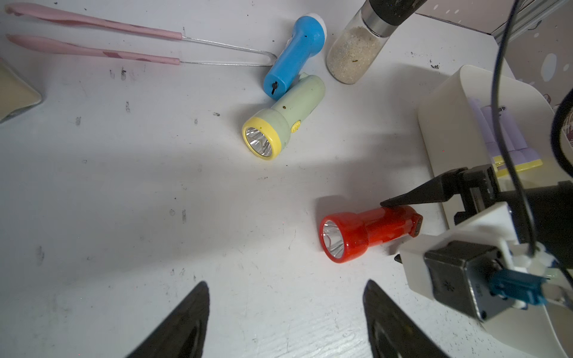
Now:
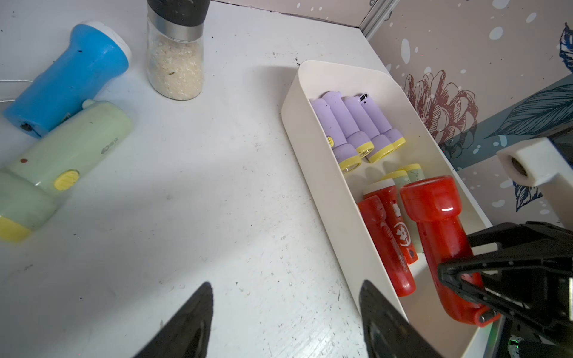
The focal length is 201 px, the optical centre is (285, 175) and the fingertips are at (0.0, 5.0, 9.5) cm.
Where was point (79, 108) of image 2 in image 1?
[298, 78]
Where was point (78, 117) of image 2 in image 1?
[303, 84]
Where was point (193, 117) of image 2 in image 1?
[352, 99]
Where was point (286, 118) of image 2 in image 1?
[423, 115]
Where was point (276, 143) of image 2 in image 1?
[410, 135]
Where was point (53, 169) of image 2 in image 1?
[294, 117]
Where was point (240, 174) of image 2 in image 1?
[382, 155]
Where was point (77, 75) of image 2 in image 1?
[301, 53]
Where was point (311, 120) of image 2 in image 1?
[469, 124]
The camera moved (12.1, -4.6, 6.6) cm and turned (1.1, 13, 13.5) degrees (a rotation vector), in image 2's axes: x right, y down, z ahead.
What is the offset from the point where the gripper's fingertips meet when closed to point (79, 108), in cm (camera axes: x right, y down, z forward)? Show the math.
Match in image 1: (298, 78)
Lens distortion: small
With the camera's turn undone = (298, 78) rotated by (-1.1, -13, -13.5) degrees = (229, 85)
Shift in x = 229 - 79 = 150 px
Pixels from centre = 229 - 285 = -56 px
Depth = (focal length · move right - pixels from centre · move ahead) / shift = (201 · 12.1 - (-56) · 6.6) / 150 = (2432.1 - (-369.6)) / 150 = 2801.7 / 150 = 18.7 cm
Right of the camera ≈ -19.2 cm
Down from the camera ≈ -5.8 cm
From the fingertips = (right, down, depth) - fingertips = (-19.2, -5.8, 18.7) - (0.0, 5.0, 9.5) = (-19.2, -10.8, 9.2) cm
Would the fingertips close on that exact spot? no
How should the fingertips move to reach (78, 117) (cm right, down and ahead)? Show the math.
Match in image 1: (303, 84)
Lens distortion: small
With the camera's turn undone = (303, 84) rotated by (-1.1, -13, -13.5) degrees = (236, 91)
Shift in x = 236 - 78 = 158 px
Pixels from centre = 236 - 285 = -49 px
Depth = (focal length · move right - pixels from centre · move ahead) / shift = (201 · 12.1 - (-49) · 6.6) / 158 = (2432.1 - (-323.4)) / 158 = 2755.5 / 158 = 17.4 cm
Right of the camera ≈ -18.0 cm
Down from the camera ≈ -4.6 cm
From the fingertips = (right, down, depth) - fingertips = (-18.0, -4.6, 17.4) - (0.0, 5.0, 9.5) = (-18.0, -9.6, 7.9) cm
Would the fingertips close on that exact spot? no
